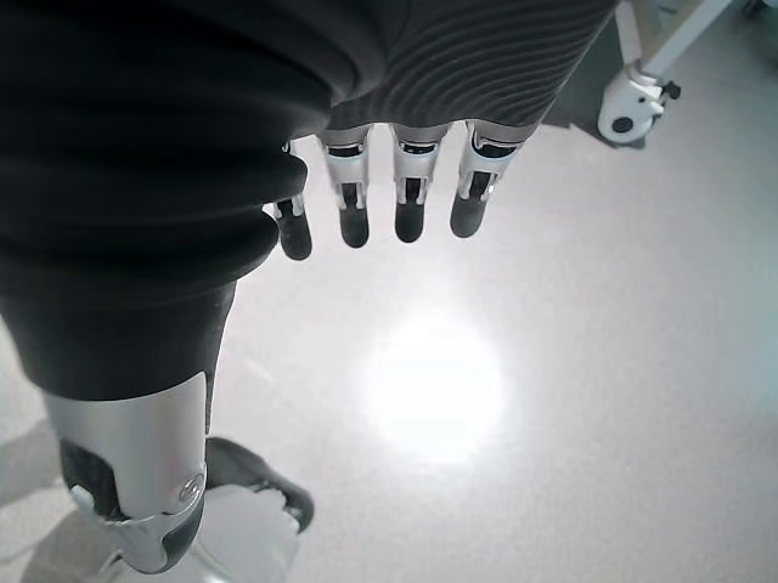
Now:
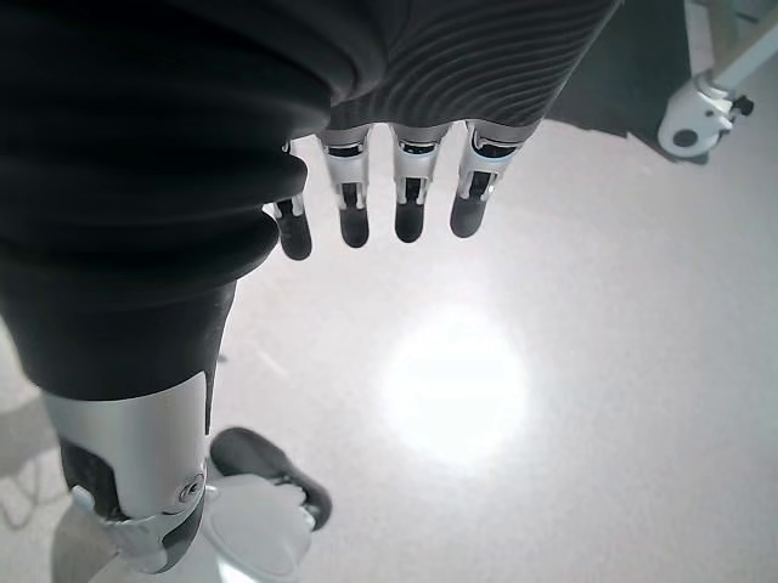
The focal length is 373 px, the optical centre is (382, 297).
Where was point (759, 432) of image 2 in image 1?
[714, 393]
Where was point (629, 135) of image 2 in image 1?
[571, 125]
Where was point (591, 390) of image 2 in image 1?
[557, 367]
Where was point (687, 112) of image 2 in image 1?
[622, 100]
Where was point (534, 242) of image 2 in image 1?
[492, 231]
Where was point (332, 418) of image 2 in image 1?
[309, 419]
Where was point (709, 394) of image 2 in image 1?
[665, 361]
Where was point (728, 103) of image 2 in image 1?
[658, 89]
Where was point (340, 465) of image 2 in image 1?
[321, 465]
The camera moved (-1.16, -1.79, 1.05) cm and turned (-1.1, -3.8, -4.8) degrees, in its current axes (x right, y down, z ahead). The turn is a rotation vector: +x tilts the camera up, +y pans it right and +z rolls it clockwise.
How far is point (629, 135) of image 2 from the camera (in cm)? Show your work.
Same point in image 1: (571, 125)
Lens distortion: small
Without the rotation = (571, 125) rotated by (1.1, 3.8, 4.8) degrees = (620, 128)
Shift in x = 620 - 629 = -9 px, too small to triangulate
Depth by eye ≈ 76.6 cm
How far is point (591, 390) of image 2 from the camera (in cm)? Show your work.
Same point in image 1: (557, 367)
Lens distortion: small
Without the rotation = (557, 367) rotated by (1.1, 3.8, 4.8) degrees = (581, 378)
Shift in y = 378 - 390 = -12 px
Pixels from centre = 378 - 297 = 81 px
Depth = (focal length · move down - pixels from centre · move ahead) / shift = (373 · (-1.79) - 81 · 1.05) / (-12) = (-667.67 - 85.05) / (-12) = -752.72 / (-12) = 62.7 cm
